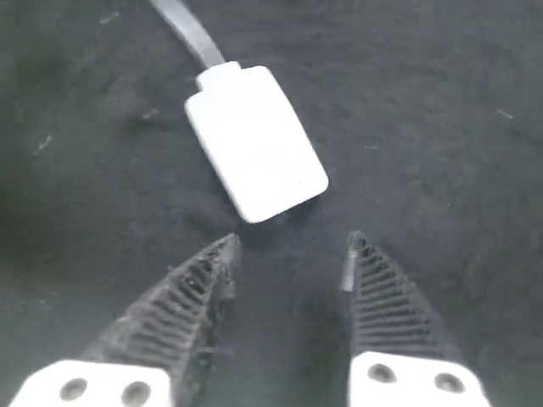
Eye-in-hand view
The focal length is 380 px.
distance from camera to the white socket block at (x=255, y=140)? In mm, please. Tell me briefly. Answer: 139 millimeters, roughly.
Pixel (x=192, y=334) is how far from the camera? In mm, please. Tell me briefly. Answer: 87 millimeters from the camera.
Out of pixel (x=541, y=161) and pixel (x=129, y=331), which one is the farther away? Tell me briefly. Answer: Pixel (x=541, y=161) is farther.
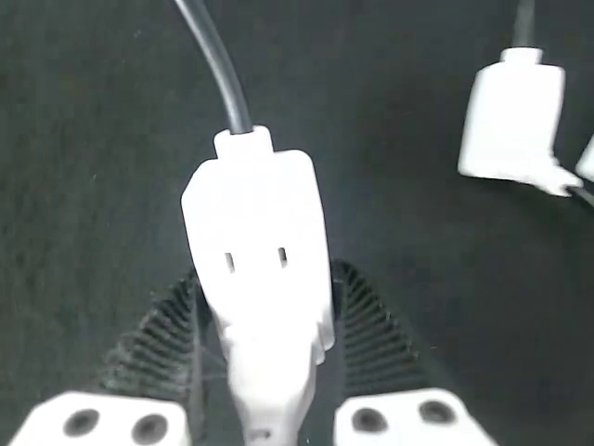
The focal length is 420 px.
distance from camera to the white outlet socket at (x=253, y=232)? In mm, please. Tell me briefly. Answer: 103 millimeters, roughly.
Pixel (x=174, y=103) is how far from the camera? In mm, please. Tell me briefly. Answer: 191 millimeters from the camera.
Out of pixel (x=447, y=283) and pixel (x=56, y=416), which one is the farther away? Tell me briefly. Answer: Pixel (x=447, y=283) is farther.
